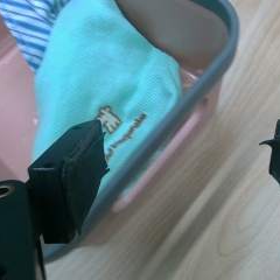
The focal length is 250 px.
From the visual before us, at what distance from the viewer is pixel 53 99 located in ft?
0.66

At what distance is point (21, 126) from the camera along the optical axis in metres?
0.26

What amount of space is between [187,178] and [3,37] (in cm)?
25.5

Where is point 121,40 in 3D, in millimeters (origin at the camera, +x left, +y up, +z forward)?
(14, 83, 215)

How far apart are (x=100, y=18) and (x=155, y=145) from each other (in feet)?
0.44

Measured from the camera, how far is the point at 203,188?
0.20 metres

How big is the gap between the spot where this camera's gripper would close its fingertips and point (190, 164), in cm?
10.1

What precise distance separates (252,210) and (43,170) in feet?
0.53

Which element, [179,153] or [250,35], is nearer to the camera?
[179,153]

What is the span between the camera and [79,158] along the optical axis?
83 mm

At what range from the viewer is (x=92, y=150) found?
9.4 centimetres

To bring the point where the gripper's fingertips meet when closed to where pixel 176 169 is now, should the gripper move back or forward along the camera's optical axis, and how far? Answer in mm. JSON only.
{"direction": "forward", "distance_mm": 99}

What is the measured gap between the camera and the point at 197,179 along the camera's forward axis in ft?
0.66

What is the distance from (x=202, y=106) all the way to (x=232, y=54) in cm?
4.8

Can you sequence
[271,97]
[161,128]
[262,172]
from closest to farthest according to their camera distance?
[161,128] < [262,172] < [271,97]

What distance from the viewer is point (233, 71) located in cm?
22.8

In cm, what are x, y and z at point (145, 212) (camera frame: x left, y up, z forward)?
(-0.5, -5.8, 20.3)

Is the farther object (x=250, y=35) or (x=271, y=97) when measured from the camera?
(x=250, y=35)

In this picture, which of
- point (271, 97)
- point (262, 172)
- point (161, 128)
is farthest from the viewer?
point (271, 97)

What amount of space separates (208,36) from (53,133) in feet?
0.45

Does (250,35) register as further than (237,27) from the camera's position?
Yes

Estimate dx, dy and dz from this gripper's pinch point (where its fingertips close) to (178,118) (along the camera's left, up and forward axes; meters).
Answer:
(0.003, 0.013, 0.021)

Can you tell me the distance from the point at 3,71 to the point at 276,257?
0.32m

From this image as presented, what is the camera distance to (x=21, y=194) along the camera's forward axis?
72mm

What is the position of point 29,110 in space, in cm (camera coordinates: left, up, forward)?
(10.8, 2.9, 26.5)

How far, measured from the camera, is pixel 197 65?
0.22 meters

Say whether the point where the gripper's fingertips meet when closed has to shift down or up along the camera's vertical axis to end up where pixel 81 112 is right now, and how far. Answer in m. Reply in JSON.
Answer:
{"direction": "up", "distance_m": 0.024}
